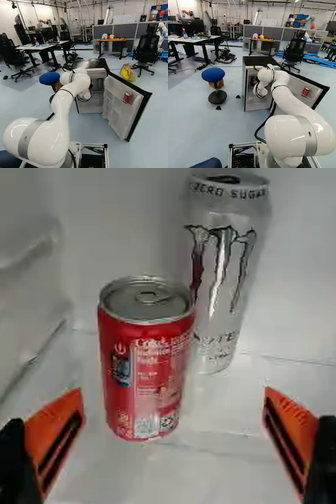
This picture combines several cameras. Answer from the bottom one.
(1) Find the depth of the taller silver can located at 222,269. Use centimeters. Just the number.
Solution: 20.4
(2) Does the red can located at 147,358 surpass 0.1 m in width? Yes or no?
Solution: No
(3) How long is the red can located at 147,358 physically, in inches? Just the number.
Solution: 4.3
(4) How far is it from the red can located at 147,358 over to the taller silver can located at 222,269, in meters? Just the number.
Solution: 0.085
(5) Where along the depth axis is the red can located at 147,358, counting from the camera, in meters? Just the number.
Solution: 0.164
